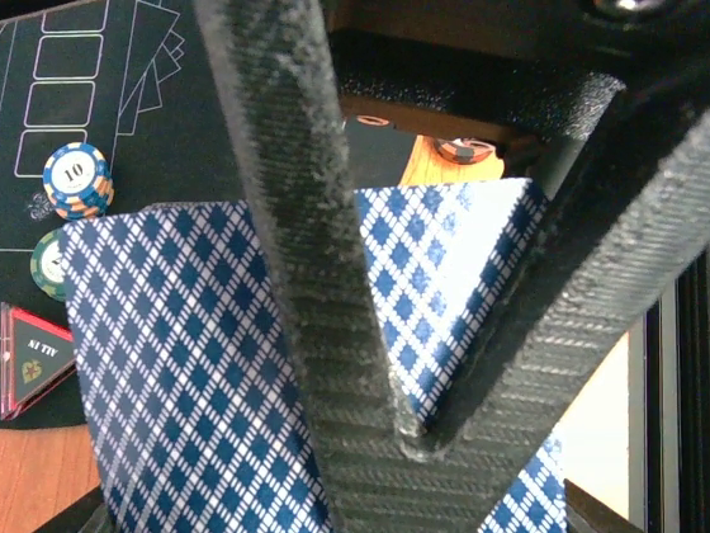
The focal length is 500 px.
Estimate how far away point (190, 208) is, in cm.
6.3
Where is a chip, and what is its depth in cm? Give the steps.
Location: (46, 256)
Edge pixels: (43, 236), (49, 296)
Span in the image = sqrt((49 - 43)**2 + (296 - 236)**2) = 60 px
Real span ~ 3.6 cm
Depth = focal length * real span / span in the image = 500 * 3.6 / 60 = 30.0 cm
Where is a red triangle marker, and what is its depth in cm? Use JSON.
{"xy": [34, 348], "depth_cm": 29.0}
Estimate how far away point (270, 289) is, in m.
0.063
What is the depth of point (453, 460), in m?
0.057
